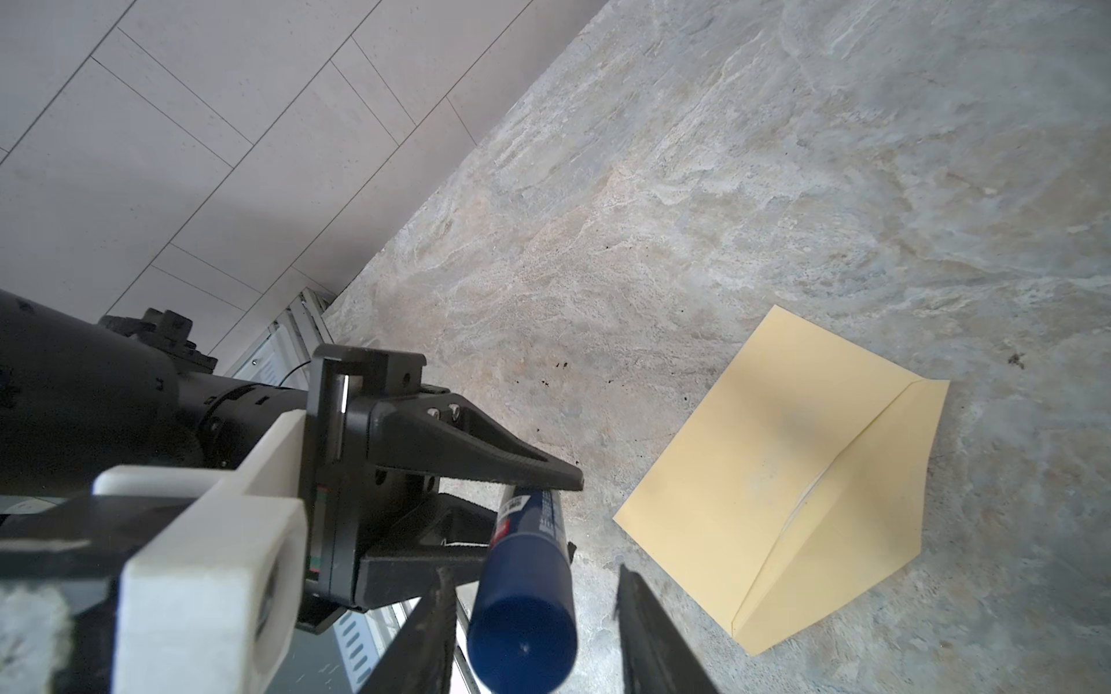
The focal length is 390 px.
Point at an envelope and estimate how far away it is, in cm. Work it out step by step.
Pixel: (773, 509)
Opposite edges: (707, 612), (894, 364)
Apparent size = √((894 − 707)² + (612 − 364)²) = 311 px
Actual size ≈ 21.9 cm
Depth = focal length × actual size ÷ apparent size = 390 × 21.9 ÷ 311 = 27.5 cm
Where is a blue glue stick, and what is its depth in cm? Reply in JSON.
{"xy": [522, 637], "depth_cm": 8.8}
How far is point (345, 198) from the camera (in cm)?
58.0
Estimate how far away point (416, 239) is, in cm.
55.9
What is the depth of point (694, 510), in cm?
30.8
